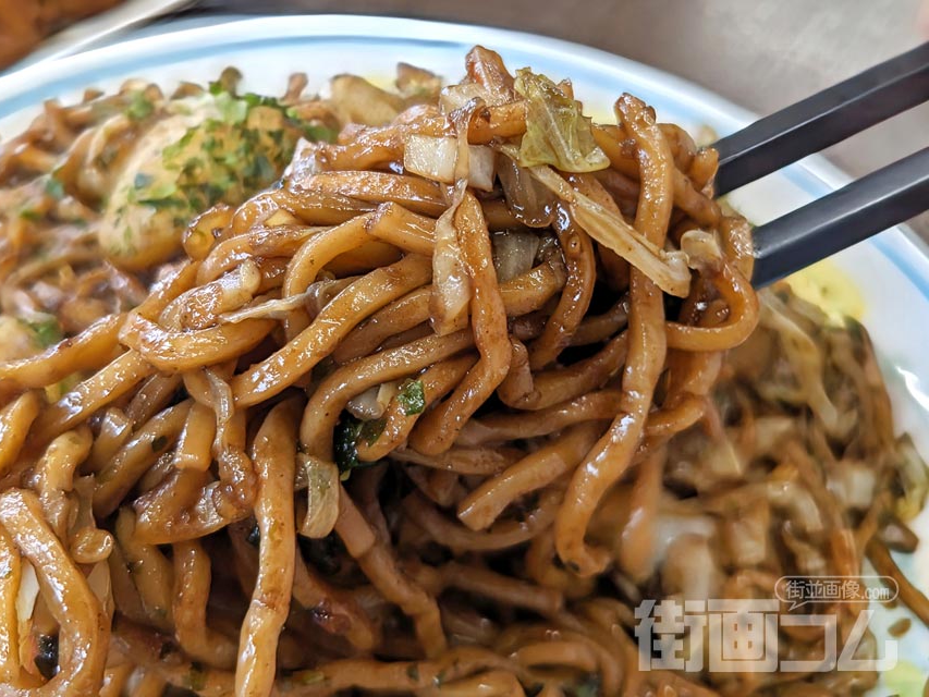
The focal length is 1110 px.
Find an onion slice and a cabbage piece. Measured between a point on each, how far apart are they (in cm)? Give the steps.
Onion slice: pixel (615, 232), depth: about 14.6 cm
Cabbage piece: pixel (555, 127), depth: about 14.7 cm
Gap across the image: about 1.6 cm
Depth gap = 14.7 - 14.6 = 0.1 cm
Distance = sqrt(gap across the image^2 + depth gap^2) = sqrt(1.6^2 + 0.1^2) = 1.6 cm
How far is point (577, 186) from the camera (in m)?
0.148
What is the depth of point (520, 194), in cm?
15.0
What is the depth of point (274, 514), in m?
0.147
